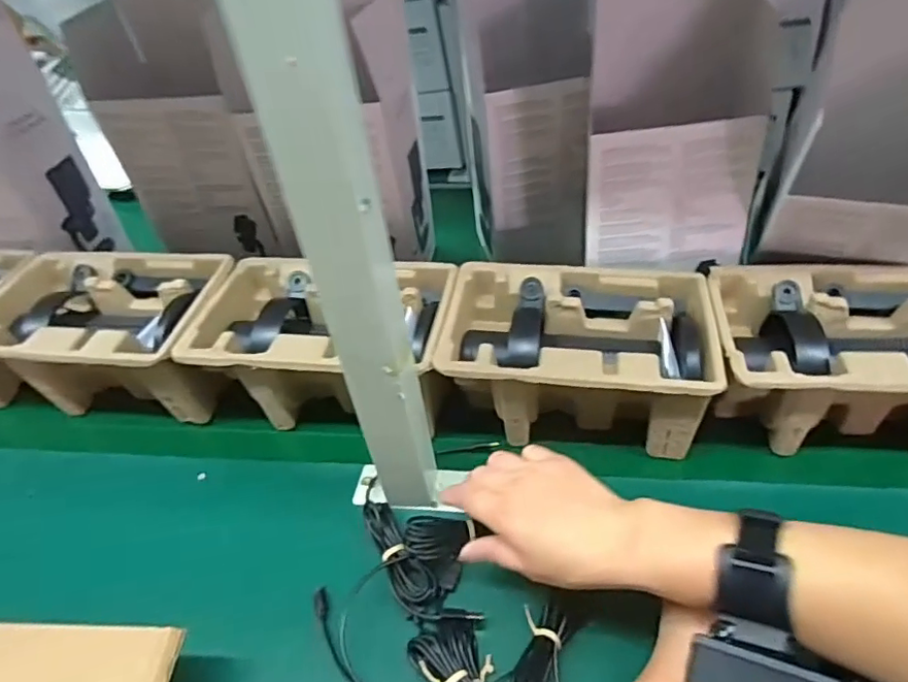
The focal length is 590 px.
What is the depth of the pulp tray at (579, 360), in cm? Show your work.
Opposite edges: (432, 356), (726, 372)
Actual span ~ 26.9 cm
Span in the image = sqrt((726 - 432)**2 + (372 - 356)**2) = 294 px
Depth = focal length * actual span / span in the image = 590 * 26.9 / 294 = 54.0 cm
